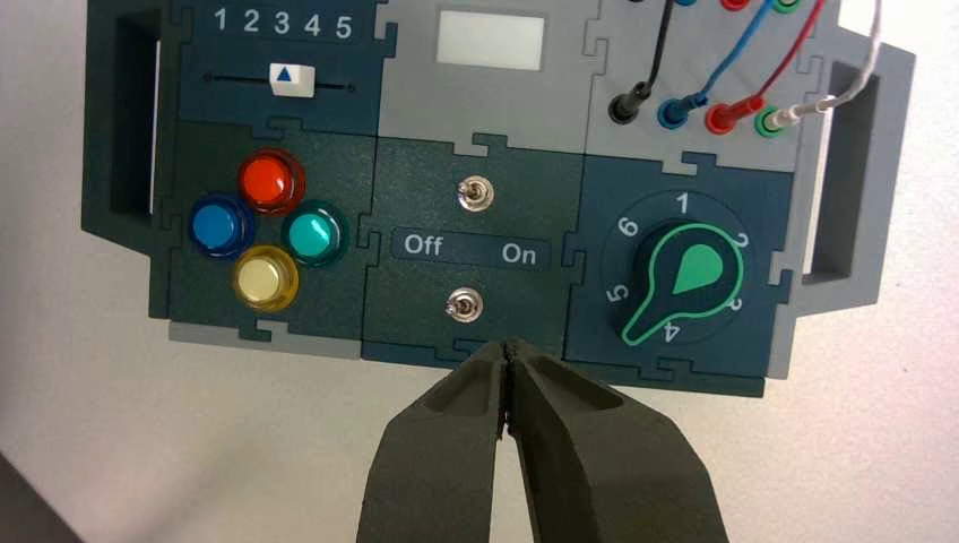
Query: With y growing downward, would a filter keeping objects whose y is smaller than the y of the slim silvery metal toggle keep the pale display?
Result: yes
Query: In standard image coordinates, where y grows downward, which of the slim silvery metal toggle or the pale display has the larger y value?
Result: the slim silvery metal toggle
